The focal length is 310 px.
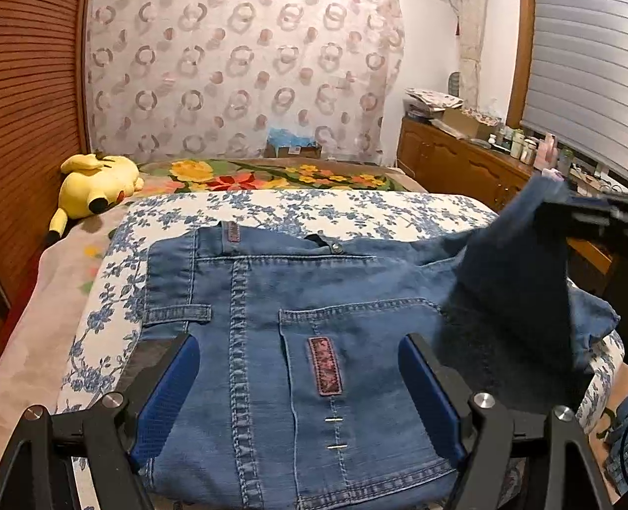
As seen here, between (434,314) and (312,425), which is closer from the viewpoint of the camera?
(312,425)

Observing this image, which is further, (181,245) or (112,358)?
(181,245)

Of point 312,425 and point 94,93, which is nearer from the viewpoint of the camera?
point 312,425

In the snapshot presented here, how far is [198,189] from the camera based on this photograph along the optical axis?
1077mm

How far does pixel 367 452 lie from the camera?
148mm

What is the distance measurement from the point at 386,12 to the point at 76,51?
1940 mm

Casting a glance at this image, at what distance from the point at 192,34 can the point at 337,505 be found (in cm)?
212.8

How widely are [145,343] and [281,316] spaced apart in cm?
10.3

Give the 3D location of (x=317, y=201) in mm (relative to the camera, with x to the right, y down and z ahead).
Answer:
(5, -81, 460)

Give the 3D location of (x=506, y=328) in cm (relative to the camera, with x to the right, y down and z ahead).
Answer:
(16.8, 6.3, 22.2)

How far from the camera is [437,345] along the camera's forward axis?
0.692 feet

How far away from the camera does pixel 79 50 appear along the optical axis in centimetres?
65.2

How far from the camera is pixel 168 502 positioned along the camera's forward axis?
0.115 meters

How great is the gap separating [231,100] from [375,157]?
1119 millimetres

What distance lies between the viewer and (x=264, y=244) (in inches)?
10.17

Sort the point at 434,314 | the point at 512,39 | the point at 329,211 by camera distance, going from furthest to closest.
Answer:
the point at 512,39 > the point at 329,211 > the point at 434,314

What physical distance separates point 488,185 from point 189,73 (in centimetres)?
189.9

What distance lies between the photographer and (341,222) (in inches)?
16.19

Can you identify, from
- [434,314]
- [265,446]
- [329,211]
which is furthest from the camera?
[329,211]

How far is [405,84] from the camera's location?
195.8 cm

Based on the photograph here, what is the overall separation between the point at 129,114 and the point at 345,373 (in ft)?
6.868

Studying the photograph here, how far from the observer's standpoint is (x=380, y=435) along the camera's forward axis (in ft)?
0.517

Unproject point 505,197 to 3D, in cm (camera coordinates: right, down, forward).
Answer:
(101.7, -30.4, 137.0)
